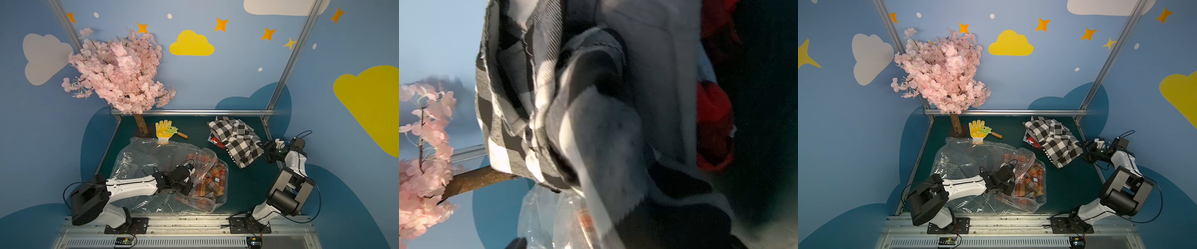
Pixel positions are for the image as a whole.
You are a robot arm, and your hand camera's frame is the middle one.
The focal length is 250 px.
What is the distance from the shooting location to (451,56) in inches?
23.34

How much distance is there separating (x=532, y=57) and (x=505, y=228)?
102.1 cm

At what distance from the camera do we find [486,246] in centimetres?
98.4

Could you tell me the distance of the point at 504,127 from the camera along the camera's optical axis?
0.197 metres

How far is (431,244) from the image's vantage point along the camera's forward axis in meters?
0.934

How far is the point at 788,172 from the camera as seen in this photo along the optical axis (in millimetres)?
171

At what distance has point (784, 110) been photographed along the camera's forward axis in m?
0.167

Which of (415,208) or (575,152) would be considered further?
(415,208)

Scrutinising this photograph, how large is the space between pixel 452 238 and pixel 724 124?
3.522 feet

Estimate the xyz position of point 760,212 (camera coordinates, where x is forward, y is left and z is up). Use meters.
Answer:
(0.194, -0.131, -0.066)

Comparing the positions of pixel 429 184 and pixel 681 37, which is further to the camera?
pixel 429 184

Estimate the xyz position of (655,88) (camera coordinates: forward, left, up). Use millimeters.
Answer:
(151, -36, 21)

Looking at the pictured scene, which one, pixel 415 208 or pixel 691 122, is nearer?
pixel 691 122

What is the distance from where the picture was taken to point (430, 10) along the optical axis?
0.480 meters

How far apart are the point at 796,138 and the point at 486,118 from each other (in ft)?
0.771

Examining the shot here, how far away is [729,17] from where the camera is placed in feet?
0.567

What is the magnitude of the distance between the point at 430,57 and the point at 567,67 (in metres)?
0.582
